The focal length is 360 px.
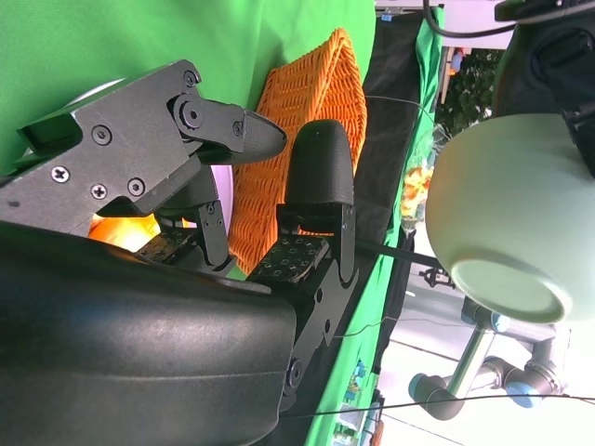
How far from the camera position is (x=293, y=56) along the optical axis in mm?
457

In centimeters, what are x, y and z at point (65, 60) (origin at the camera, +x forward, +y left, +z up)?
(19.9, 13.2, 9.0)

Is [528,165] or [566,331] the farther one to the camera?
[566,331]

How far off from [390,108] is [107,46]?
95.5cm

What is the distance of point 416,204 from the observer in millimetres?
1049

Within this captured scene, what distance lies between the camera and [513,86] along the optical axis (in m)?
0.28

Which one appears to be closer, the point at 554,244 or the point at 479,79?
the point at 554,244

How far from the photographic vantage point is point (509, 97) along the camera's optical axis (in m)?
0.28

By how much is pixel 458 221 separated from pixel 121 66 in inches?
10.38

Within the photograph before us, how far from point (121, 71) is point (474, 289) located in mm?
314

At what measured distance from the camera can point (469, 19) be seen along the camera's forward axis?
7.783 feet

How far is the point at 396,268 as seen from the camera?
1.25 m

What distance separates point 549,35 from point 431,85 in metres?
0.92

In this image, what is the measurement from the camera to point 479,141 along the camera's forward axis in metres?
0.28

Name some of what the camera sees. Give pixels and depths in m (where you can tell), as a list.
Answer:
- basket (297, 122)
- bowl (507, 218): 0.252 m

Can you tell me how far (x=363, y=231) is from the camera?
0.99 meters

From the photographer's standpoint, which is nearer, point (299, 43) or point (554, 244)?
point (554, 244)

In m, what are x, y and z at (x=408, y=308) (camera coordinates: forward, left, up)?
(1.784, -0.522, -0.424)
